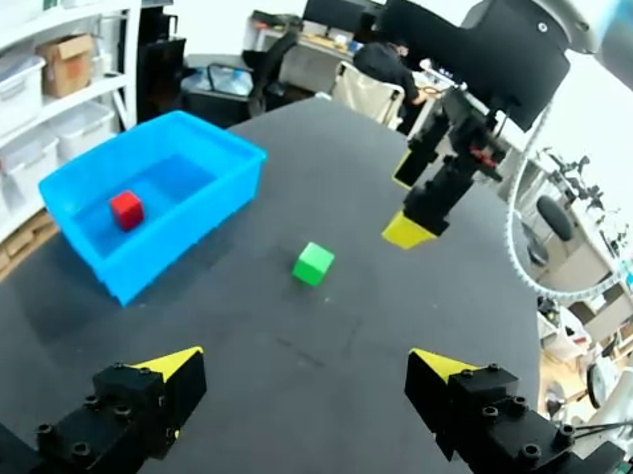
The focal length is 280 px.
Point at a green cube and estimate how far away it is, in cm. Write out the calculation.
Position in the image: (313, 264)
Edge pixels: (303, 280), (322, 248)
Size in the image = √((322 - 303)² + (280 - 248)²) = 37 px
Physical size ≈ 3.9 cm
Depth = focal length · physical size / size in the image = 280 · 3.9 / 37 = 29.5 cm
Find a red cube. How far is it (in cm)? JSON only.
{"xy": [127, 209], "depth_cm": 25.3}
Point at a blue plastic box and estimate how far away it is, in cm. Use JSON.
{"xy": [192, 174], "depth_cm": 35.8}
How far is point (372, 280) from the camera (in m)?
0.330
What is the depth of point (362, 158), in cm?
53.1
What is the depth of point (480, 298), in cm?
36.7
